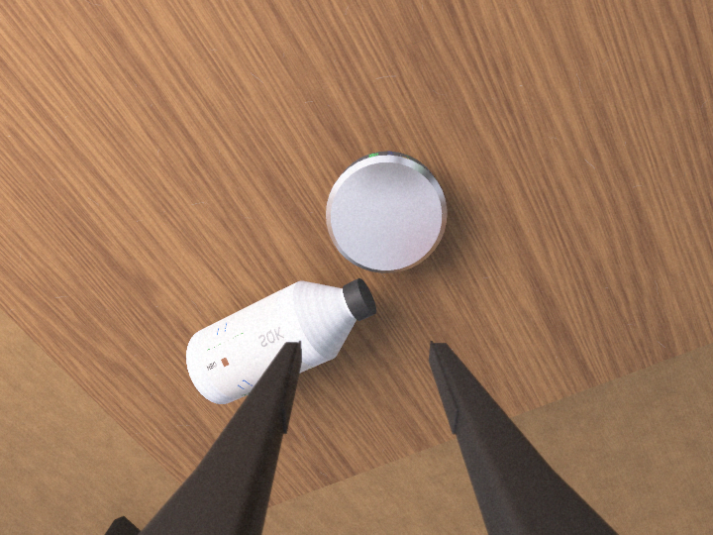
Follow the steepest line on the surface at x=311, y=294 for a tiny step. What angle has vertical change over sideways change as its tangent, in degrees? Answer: 73 deg
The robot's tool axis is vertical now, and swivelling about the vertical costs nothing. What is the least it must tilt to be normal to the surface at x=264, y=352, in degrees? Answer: 12 deg
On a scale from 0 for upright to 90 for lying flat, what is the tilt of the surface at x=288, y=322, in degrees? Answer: 56 deg
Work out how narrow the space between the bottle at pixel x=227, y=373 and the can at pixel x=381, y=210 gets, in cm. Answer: 1 cm
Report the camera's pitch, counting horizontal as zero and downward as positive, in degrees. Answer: 67 deg
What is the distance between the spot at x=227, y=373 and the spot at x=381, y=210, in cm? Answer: 17 cm
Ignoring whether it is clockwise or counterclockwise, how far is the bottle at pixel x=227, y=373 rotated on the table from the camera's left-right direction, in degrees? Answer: 29 deg
